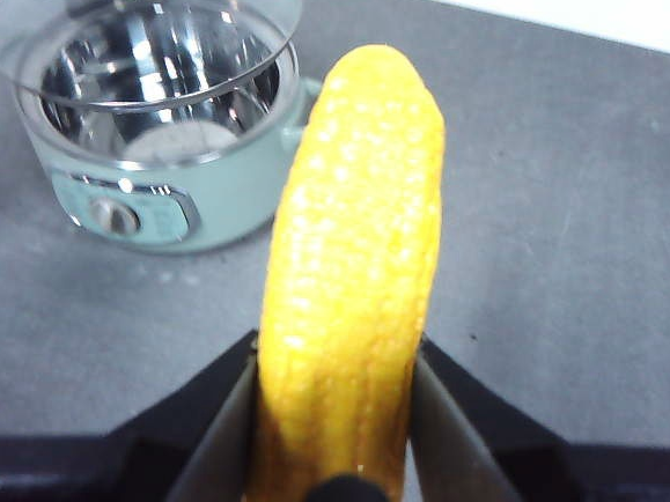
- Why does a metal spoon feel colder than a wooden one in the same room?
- Metal conducts heat away from your hand faster than wood does.
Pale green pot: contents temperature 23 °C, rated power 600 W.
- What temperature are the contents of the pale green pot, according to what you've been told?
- The contents of the pale green pot are at 23 °C.
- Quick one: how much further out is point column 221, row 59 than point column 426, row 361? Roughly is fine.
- Approximately 42 cm.
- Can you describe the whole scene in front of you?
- A yellow ear of corn is held upright close to my camera, between the fingers of the gripper. Behind it, a pale green pot with a shiny metal interior and a clear lid sits on a dark grey surface. A strip of white is visible at the top right.
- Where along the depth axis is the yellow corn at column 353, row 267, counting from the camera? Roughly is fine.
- About 10 cm from the camera.
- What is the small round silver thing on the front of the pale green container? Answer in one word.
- Knob
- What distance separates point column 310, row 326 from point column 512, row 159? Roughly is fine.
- My estimate is 57 cm.
